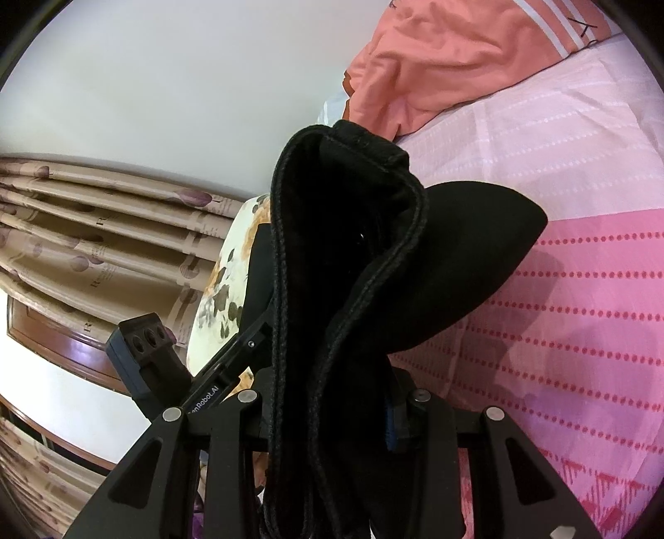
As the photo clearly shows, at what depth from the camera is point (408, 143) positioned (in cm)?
26.6

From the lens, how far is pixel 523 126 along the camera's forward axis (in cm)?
12.3

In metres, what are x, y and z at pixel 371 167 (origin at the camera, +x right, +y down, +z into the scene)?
(0.011, -0.032, 0.066)

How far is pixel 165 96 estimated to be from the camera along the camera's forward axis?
38.1cm

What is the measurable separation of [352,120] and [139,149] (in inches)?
32.25

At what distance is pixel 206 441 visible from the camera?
0.063m

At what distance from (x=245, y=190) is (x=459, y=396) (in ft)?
3.140

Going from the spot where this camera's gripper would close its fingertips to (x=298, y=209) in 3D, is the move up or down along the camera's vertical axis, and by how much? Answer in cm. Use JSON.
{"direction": "up", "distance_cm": 5.7}

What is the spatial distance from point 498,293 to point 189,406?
216 millimetres

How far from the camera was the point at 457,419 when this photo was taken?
68 mm

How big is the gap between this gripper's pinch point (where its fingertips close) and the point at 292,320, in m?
0.068

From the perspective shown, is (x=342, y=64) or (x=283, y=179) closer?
(x=283, y=179)

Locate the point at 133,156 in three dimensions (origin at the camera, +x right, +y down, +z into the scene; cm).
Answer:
(-73.7, -47.1, 65.0)

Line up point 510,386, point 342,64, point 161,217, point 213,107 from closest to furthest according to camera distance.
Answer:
1. point 510,386
2. point 342,64
3. point 213,107
4. point 161,217

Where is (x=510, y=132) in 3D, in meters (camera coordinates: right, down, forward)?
(0.137, -0.116, 0.135)

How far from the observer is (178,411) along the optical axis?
0.216 ft

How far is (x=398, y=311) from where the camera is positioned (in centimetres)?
7.7

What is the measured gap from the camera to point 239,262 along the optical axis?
2.000 ft

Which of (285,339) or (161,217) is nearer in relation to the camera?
(285,339)

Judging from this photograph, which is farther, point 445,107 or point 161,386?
point 445,107

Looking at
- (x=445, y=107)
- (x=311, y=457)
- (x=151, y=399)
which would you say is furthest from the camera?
(x=445, y=107)

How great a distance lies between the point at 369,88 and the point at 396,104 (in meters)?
0.041

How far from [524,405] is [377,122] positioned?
0.320 metres

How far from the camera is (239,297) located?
0.568 m

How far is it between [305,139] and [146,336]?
21.3 centimetres

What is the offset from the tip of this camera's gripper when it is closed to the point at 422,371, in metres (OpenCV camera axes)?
(0.070, 0.033, 0.056)

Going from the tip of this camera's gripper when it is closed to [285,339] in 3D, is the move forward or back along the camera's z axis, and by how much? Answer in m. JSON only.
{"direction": "back", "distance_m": 0.063}
